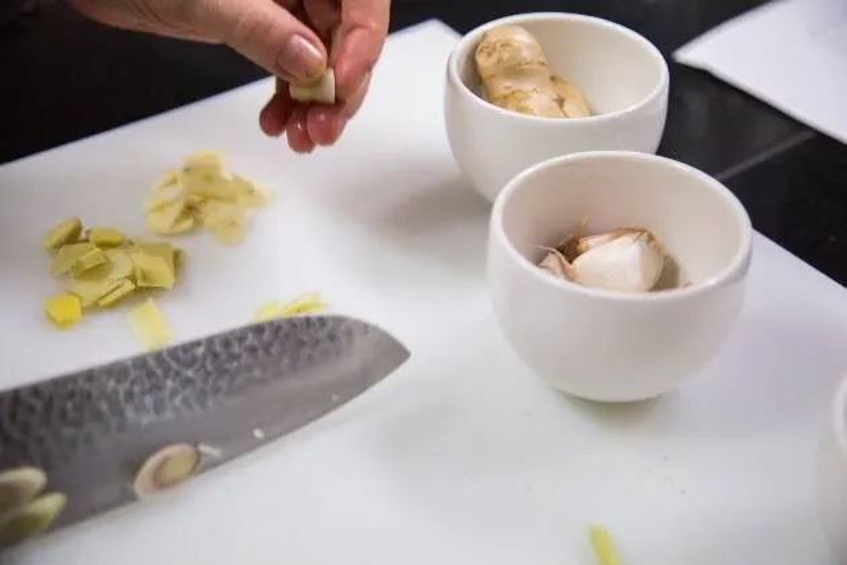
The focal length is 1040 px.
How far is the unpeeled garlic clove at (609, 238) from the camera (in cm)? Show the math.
Opposite edges: (576, 249), (645, 229)
True size ~ 3.5 cm
Size in pixels = sqrt((645 - 576)**2 + (249 - 229)**2) = 72 px
Depth = focal length * true size / size in pixels = 1040 * 3.5 / 72 = 50.6 cm
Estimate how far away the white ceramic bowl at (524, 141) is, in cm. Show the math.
Opposite edges: (444, 107), (667, 107)
True size ~ 12.5 cm
Size in pixels = 667 - 444 = 223 px
Depth = focal length * true size / size in pixels = 1040 * 12.5 / 223 = 58.3 cm
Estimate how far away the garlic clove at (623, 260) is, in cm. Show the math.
Opposite edges: (570, 263), (664, 263)
True size ~ 4.3 cm
Size in pixels = 664 - 570 = 94 px
Depth = focal length * true size / size in pixels = 1040 * 4.3 / 94 = 47.6 cm
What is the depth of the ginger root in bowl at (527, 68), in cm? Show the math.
Opposite edges: (497, 26), (573, 118)
True size ~ 6.7 cm
Size in pixels = sqrt((573 - 497)**2 + (118 - 26)**2) = 119 px
Depth = focal length * true size / size in pixels = 1040 * 6.7 / 119 = 58.6 cm
